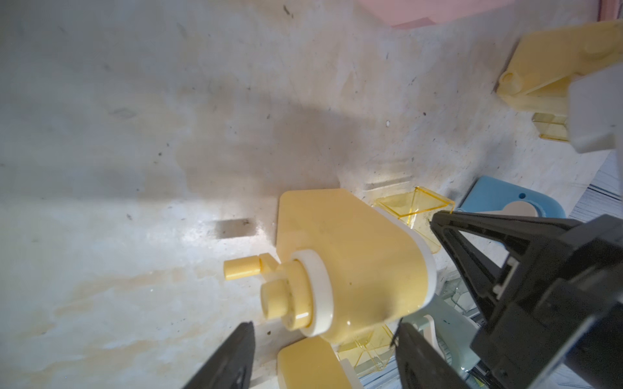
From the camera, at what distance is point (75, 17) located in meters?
0.08

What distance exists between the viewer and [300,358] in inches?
7.96

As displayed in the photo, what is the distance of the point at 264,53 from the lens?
10.7 cm

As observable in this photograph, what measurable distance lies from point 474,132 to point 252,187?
22.0cm

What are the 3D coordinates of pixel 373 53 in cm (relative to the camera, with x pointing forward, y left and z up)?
(13.4, -3.6, 8.5)

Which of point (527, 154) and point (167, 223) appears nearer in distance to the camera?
point (167, 223)

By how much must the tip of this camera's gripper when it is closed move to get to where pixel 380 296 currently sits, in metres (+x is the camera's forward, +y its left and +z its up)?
(0.000, -0.028, 0.011)

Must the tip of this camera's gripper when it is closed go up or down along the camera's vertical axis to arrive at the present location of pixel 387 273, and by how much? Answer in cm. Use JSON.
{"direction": "up", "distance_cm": 2.0}

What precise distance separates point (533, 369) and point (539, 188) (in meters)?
0.40

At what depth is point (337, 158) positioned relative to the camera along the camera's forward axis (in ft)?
0.50

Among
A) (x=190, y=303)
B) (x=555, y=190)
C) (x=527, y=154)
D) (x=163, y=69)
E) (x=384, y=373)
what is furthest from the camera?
(x=555, y=190)

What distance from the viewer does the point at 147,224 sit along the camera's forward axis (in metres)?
0.11

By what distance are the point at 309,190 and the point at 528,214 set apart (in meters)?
0.21

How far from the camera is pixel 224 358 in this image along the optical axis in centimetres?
7.0

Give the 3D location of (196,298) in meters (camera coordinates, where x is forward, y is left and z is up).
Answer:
(0.145, 0.079, -0.061)

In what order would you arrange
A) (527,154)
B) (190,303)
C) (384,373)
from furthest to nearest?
(384,373), (527,154), (190,303)

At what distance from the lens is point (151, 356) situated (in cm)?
14.7

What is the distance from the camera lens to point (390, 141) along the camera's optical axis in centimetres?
16.9

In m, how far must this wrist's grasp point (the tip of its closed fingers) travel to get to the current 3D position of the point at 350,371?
0.14

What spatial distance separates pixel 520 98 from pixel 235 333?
0.28 metres

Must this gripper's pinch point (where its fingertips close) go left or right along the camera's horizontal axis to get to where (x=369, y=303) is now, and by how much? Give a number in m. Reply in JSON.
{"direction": "right", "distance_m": 0.023}

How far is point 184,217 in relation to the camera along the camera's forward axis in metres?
0.12

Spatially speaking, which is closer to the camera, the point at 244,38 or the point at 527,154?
the point at 244,38

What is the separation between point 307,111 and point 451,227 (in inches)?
5.05

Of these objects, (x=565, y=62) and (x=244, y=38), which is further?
(x=565, y=62)

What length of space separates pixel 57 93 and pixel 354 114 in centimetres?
13.9

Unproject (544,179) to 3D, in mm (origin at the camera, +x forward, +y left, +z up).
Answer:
(360, -380, 33)
